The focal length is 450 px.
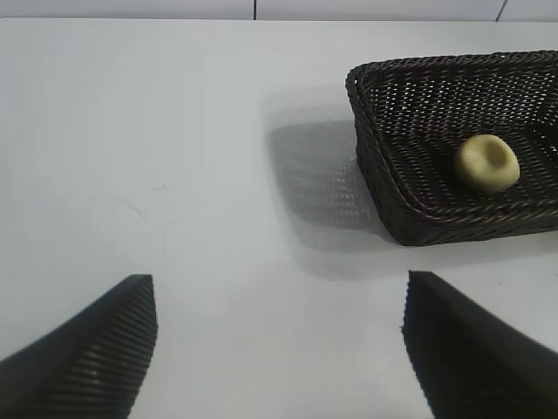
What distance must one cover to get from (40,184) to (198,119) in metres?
0.180

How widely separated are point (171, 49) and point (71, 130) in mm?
187

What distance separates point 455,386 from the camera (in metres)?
0.098

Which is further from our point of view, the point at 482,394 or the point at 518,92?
the point at 518,92

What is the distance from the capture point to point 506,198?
463mm

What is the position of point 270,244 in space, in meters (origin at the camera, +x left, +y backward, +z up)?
(0.013, -0.423, -0.044)

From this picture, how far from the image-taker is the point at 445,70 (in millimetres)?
461

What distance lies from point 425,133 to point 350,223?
155 millimetres

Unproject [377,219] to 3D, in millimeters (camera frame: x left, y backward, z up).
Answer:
(-94, -450, -21)

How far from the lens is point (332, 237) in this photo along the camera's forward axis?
433 mm

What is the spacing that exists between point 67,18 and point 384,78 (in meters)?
0.466

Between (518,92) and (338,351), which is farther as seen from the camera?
(518,92)

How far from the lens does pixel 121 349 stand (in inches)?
3.77

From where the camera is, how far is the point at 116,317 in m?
0.092

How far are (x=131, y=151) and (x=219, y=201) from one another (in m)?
0.119

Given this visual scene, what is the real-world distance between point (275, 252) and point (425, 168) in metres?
0.190

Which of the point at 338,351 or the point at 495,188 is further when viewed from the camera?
the point at 495,188

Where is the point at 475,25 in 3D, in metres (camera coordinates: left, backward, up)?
(-0.299, -0.708, 0.269)

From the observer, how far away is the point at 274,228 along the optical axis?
1.430 feet

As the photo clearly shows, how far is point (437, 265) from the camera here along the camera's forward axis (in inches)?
16.56

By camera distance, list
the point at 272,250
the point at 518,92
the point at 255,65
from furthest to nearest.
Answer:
the point at 255,65, the point at 518,92, the point at 272,250

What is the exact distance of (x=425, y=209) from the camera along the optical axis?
1.143 feet

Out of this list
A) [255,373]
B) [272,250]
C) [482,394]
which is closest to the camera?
[482,394]
